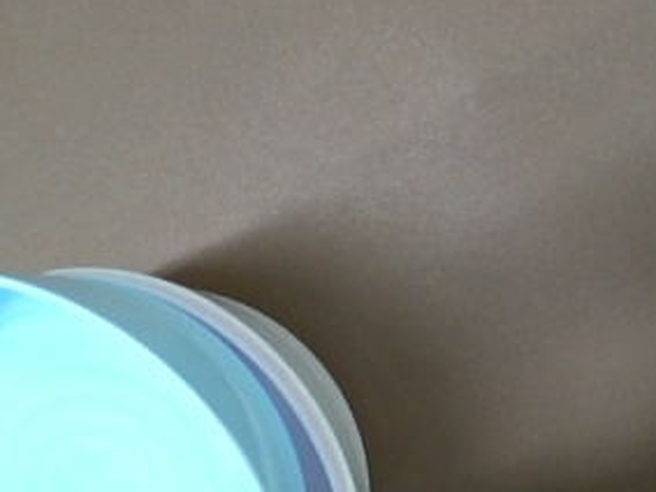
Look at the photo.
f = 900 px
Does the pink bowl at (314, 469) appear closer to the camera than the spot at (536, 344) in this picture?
Yep.
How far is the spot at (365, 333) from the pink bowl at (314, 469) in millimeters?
Approx. 53 mm.
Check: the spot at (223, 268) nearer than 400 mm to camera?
Yep.
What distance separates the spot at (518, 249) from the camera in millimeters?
Approx. 210 mm.
